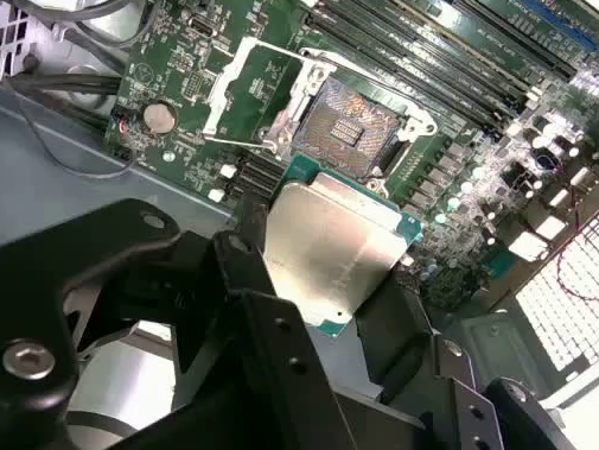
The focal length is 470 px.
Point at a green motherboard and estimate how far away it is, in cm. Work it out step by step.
Position in the image: (454, 105)
Endpoints: (116, 152), (598, 152)
Apparent span = 598 - 116 = 482 px
Real span ≈ 32.9 cm
Distance = focal length * real span / apparent span = 470 * 32.9 / 482 = 32.1 cm
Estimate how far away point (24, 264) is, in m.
0.078
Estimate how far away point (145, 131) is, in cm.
31.7
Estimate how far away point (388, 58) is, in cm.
28.4
